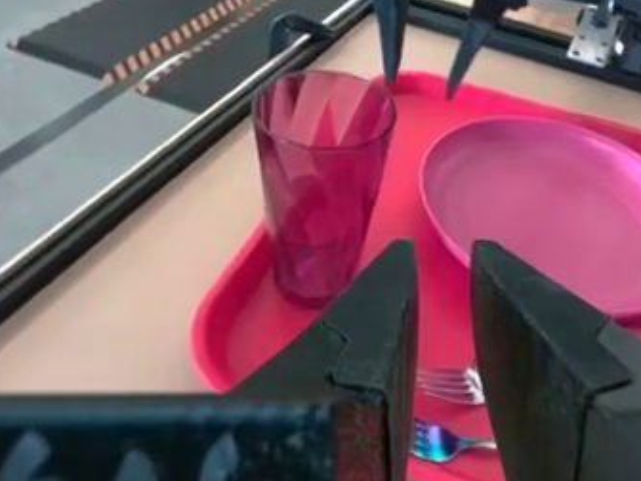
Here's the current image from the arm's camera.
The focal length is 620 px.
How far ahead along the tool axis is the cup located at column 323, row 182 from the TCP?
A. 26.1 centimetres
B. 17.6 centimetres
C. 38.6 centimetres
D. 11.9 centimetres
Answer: A. 26.1 centimetres
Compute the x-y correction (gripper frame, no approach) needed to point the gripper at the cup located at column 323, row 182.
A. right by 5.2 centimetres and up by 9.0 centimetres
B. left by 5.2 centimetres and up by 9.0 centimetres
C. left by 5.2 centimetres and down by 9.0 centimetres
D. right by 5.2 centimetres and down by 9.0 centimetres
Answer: C. left by 5.2 centimetres and down by 9.0 centimetres
